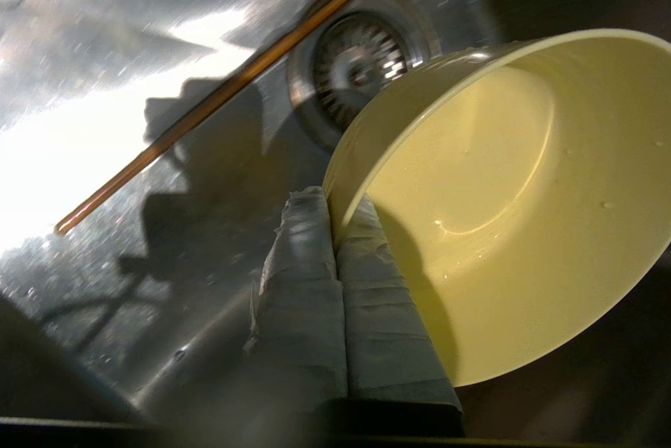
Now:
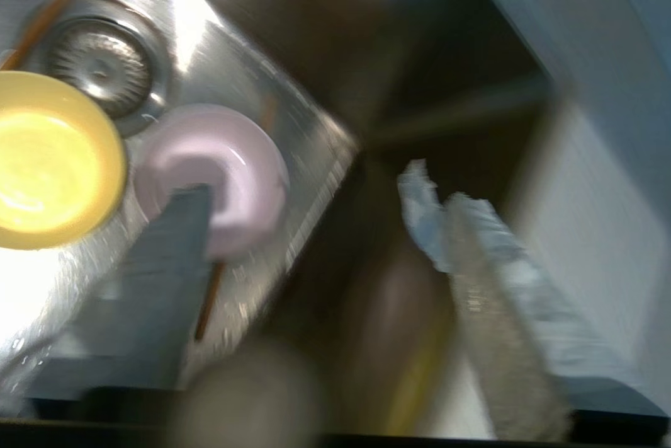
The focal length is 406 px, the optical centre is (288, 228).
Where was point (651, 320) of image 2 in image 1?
out of view
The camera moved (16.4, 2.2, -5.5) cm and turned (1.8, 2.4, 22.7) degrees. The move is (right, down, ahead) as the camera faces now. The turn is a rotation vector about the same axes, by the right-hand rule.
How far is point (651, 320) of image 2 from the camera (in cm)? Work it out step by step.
Same point in image 1: out of view, so can't triangulate
Estimated depth ≈ 29.8 cm
